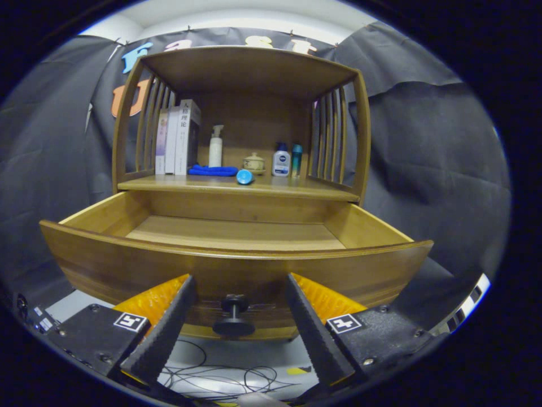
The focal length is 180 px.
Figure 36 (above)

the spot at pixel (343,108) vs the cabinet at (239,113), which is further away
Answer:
It would be the cabinet at (239,113).
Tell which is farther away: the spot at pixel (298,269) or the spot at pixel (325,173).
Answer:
That would be the spot at pixel (325,173).
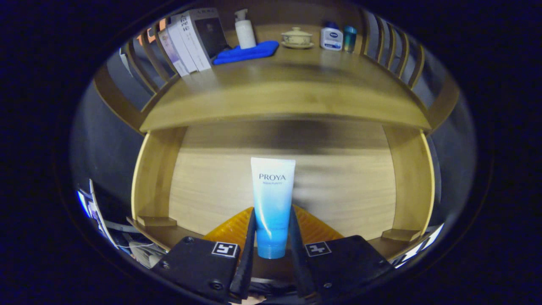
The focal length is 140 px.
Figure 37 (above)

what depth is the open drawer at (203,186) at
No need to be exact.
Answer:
Its depth is about 22 centimeters.
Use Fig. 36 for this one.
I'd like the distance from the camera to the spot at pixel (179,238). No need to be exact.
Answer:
It's 32 centimeters away.
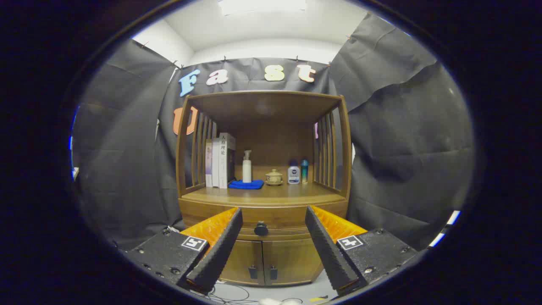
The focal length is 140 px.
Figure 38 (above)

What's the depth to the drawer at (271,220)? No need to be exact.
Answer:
It's 35 centimeters away.
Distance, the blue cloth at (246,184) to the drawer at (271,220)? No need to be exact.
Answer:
It comes to 25 centimeters.
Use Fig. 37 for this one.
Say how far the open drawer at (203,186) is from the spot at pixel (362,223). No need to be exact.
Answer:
Estimated: 30 centimeters.
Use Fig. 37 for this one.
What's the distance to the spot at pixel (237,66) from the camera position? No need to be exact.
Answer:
About 20 centimeters from the camera.
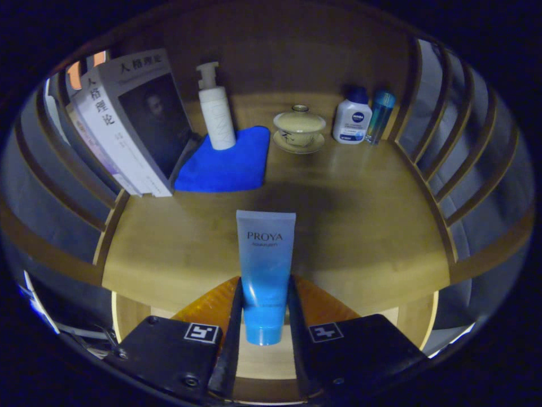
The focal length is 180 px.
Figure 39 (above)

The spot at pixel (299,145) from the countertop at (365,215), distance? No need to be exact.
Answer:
Straight line: 16 centimeters.
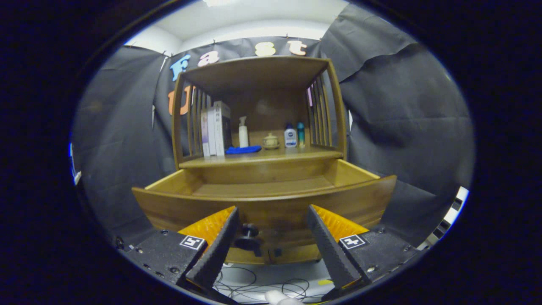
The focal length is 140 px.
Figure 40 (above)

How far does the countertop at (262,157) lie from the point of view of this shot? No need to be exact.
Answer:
About 41 centimeters.
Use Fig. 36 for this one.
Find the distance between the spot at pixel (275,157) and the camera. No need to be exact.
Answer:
Its depth is about 63 centimeters.
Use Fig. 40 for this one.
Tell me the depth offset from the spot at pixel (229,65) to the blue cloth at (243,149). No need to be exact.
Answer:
It's 21 centimeters farther away.
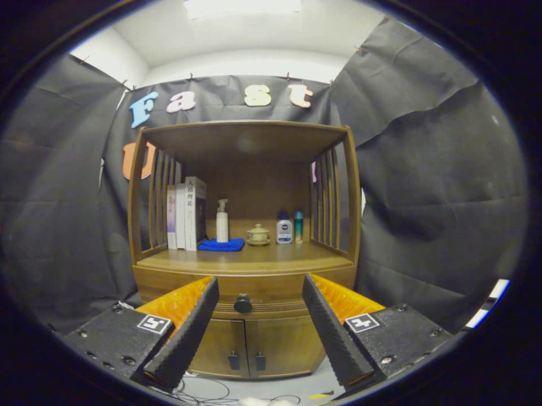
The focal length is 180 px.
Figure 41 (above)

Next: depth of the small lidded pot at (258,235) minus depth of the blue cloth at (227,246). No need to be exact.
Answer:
Looks like 8 centimeters.
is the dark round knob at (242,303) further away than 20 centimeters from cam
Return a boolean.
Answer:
true
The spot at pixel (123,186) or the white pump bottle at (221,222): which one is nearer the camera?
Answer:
The white pump bottle at (221,222) is the nearer one.
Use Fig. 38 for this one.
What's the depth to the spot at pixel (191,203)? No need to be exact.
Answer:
It's about 34 centimeters away.
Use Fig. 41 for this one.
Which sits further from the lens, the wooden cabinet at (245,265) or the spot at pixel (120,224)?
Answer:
Probably the spot at pixel (120,224).
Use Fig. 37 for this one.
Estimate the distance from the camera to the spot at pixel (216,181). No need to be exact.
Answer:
The camera is 23 centimeters from the spot at pixel (216,181).
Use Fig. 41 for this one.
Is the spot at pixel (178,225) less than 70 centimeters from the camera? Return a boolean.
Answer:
true
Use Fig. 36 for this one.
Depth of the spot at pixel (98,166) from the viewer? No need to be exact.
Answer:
The depth is 70 centimeters.
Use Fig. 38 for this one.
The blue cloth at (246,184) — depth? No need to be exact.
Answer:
Roughly 56 centimeters from the viewpoint.
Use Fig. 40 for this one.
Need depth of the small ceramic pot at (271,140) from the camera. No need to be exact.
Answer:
64 centimeters, roughly.
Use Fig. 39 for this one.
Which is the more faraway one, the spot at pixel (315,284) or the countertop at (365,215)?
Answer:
The countertop at (365,215) lies farther out.
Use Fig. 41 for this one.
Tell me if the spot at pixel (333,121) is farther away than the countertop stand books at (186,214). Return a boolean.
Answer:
true
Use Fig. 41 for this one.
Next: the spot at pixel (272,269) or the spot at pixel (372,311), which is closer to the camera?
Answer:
The spot at pixel (372,311), by the look of it.
